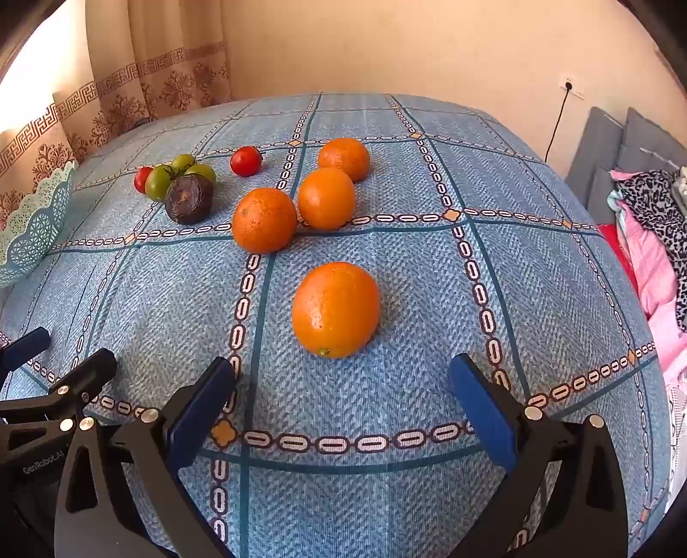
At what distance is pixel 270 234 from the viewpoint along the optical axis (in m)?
0.14

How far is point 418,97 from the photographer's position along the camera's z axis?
397 millimetres

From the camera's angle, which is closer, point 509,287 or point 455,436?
point 455,436

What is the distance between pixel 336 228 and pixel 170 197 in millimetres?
129

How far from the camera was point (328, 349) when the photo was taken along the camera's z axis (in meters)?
0.10

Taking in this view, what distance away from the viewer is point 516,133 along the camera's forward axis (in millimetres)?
884

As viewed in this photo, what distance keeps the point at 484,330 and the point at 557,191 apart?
0.728ft

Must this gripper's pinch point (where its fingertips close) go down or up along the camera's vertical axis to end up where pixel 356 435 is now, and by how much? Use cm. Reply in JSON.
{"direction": "down", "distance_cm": 2.6}

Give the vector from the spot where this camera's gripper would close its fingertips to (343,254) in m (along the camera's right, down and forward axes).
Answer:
(0.000, -0.053, 0.025)

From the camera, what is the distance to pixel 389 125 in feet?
0.89

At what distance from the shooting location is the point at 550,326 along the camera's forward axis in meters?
0.11

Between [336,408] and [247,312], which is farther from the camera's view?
[247,312]

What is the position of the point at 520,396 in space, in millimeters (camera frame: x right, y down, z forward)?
(85, 54, 95)

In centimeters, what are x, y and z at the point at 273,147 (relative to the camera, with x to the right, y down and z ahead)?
(-7.0, -14.2, 24.5)

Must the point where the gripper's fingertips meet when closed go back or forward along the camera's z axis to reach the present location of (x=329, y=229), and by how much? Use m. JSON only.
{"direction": "forward", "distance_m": 0.027}

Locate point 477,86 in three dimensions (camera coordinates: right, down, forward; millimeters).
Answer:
(571, -824, 767)

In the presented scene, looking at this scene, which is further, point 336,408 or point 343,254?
point 343,254

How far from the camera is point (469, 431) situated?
0.303 ft

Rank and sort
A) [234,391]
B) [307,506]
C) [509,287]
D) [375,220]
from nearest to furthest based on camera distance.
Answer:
[307,506] < [234,391] < [509,287] < [375,220]

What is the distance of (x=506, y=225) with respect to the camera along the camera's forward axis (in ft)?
0.53

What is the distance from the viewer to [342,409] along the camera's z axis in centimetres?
10.3

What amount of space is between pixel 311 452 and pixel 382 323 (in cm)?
6.8

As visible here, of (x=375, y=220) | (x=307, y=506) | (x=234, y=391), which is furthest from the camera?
(x=375, y=220)

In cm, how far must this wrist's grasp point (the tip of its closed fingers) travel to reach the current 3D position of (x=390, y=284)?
4.4

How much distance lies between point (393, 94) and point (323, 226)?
425 millimetres

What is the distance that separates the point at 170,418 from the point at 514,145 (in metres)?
0.42
